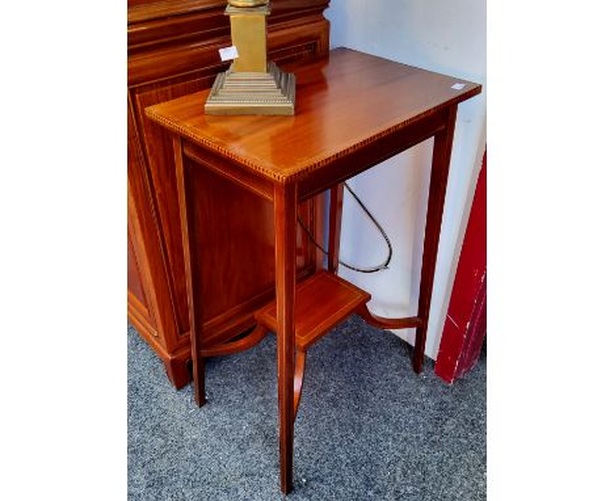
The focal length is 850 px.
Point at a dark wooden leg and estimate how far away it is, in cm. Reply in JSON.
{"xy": [286, 321], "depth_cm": 169.1}
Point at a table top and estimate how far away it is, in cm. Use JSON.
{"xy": [319, 114], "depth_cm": 164.9}
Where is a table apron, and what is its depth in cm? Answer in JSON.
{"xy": [370, 155], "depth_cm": 166.3}
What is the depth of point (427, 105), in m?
1.69
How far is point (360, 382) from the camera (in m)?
2.27
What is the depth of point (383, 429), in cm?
211.7
